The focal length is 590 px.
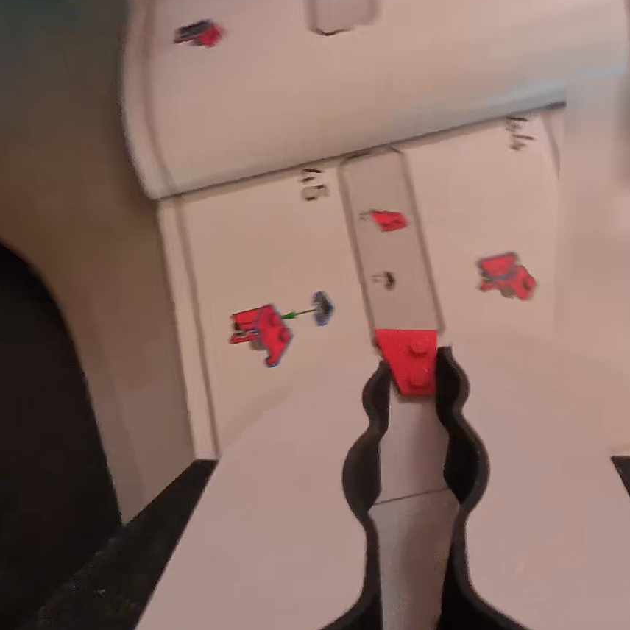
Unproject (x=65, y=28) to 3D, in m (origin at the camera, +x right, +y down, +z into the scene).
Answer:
(-0.070, -0.082, 0.208)

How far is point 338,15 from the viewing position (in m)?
0.17

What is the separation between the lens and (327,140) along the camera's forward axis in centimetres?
16.6

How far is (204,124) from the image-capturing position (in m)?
0.17

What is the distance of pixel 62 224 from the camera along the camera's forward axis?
18.7cm

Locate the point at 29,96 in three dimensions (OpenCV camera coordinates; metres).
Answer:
(-0.079, -0.061, 0.204)

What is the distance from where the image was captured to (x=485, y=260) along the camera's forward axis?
0.492 feet

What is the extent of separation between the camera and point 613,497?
7.7 cm

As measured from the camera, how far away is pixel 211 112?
16.8cm

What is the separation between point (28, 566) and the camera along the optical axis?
5.43 inches

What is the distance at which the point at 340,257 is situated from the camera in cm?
16.1

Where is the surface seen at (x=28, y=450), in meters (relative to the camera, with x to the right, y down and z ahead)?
(-0.064, 0.033, 0.149)
